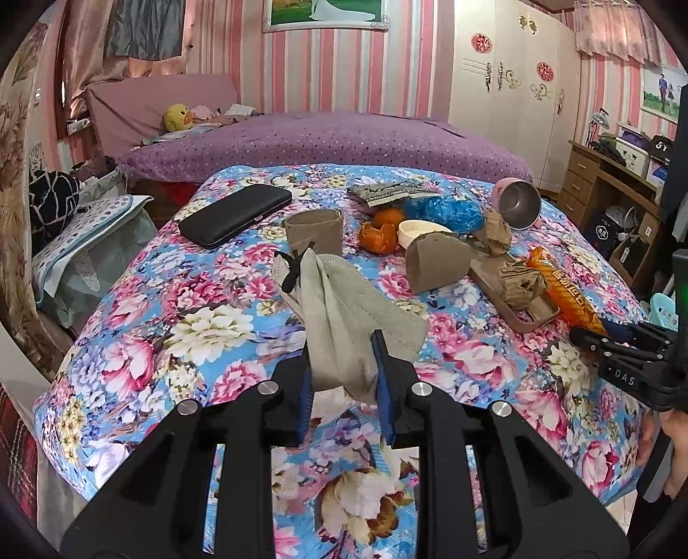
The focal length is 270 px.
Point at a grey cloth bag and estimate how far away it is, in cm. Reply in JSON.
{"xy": [344, 310], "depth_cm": 12.9}
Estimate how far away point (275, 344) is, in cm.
17.2
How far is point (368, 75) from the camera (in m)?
2.217
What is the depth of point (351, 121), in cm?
150.0
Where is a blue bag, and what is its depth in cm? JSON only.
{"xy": [447, 211], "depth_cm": 27.8}
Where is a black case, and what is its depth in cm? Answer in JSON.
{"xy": [237, 215], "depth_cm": 30.4}
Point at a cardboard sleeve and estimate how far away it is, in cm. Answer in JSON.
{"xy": [314, 232], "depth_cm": 21.0}
